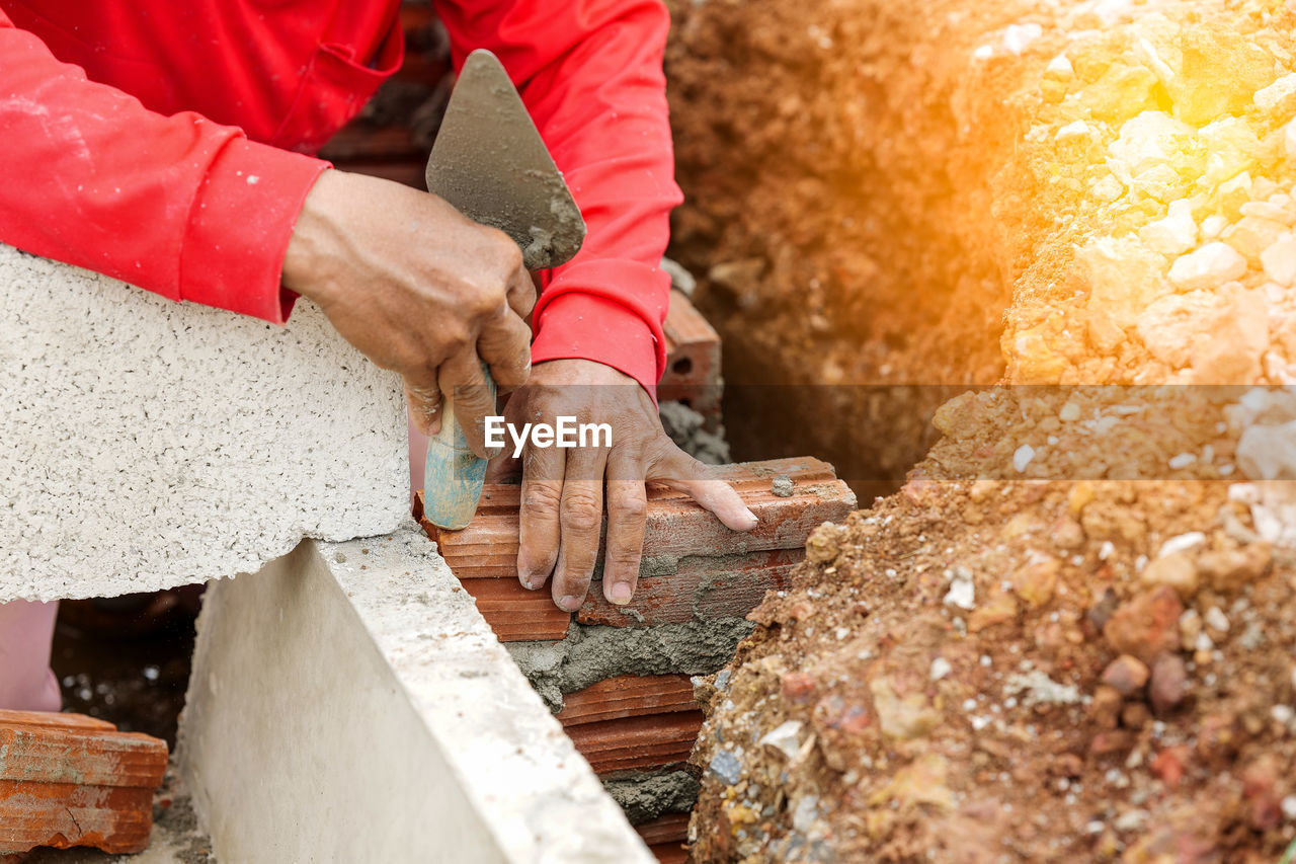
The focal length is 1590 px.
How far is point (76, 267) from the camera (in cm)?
65.3
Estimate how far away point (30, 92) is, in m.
0.620
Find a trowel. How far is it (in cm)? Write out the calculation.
Pixel: (504, 202)
Edge pixels: (458, 528), (500, 65)
Span in pixels = sqrt((500 - 458)**2 + (528 - 65)**2) = 465 px
Actual span ~ 19.1 cm
Depth = focal length * actual span / span in pixels = 1590 * 19.1 / 465 = 65.3 cm
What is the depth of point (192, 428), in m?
0.696
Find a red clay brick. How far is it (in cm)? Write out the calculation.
Pixel: (667, 537)
Edge pixels: (466, 583), (855, 502)
Span in pixels = sqrt((855 - 466)**2 + (583 - 502)**2) = 397 px
Actual span ~ 19.6 cm
Depth = focal length * actual span / span in pixels = 1590 * 19.6 / 397 = 78.5 cm
